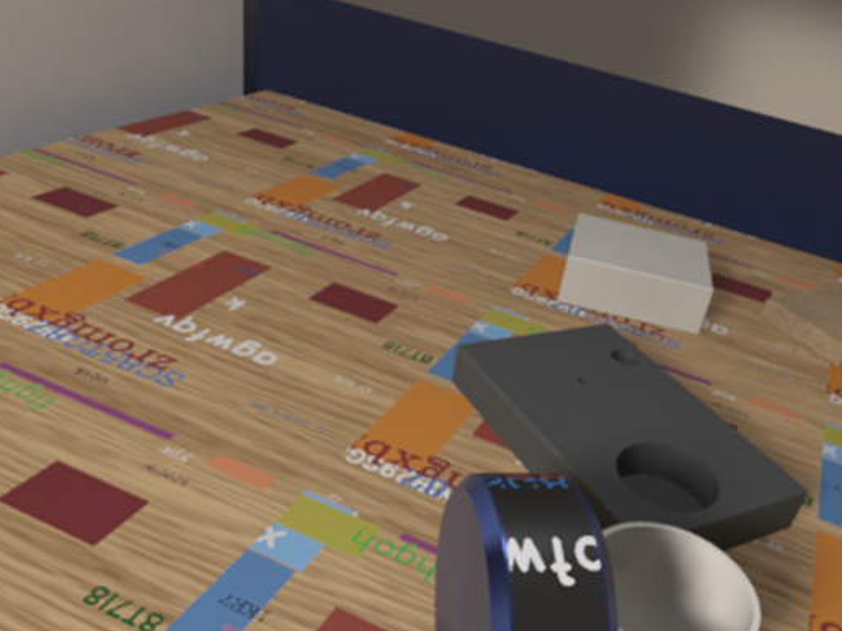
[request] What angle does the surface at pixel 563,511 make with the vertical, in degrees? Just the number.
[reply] 89
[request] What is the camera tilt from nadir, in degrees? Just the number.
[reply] 62
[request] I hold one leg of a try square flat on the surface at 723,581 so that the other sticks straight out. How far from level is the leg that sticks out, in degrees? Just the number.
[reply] 2
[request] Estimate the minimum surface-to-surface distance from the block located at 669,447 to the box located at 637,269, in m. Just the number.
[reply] 0.06
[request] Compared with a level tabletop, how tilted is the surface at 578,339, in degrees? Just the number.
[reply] 0
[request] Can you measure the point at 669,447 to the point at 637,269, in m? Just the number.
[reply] 0.17
